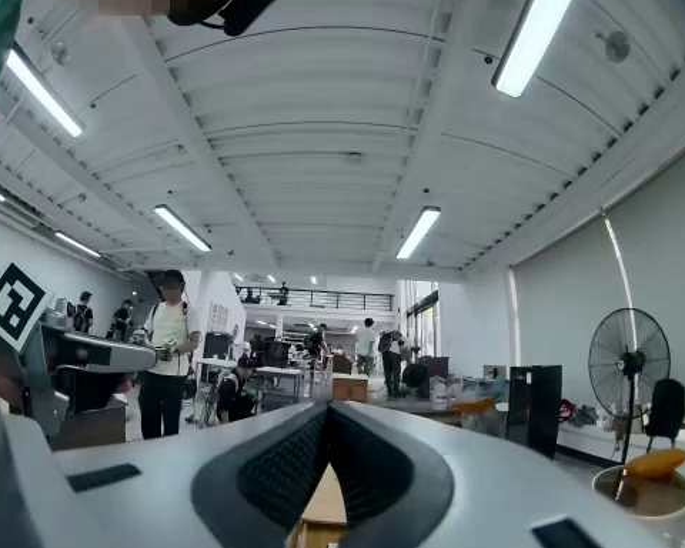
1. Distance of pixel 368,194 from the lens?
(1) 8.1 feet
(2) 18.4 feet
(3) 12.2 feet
1
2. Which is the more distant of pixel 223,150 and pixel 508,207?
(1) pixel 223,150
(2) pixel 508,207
2
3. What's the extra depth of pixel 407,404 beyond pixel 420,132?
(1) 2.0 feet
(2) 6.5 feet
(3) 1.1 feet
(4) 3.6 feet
2
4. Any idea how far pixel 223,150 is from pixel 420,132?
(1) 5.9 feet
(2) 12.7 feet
1
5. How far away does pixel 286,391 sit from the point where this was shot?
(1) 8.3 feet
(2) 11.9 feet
2
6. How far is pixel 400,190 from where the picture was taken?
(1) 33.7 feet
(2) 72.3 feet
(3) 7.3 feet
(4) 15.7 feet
3
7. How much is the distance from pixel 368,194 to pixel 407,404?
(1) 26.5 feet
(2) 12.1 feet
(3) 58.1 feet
2
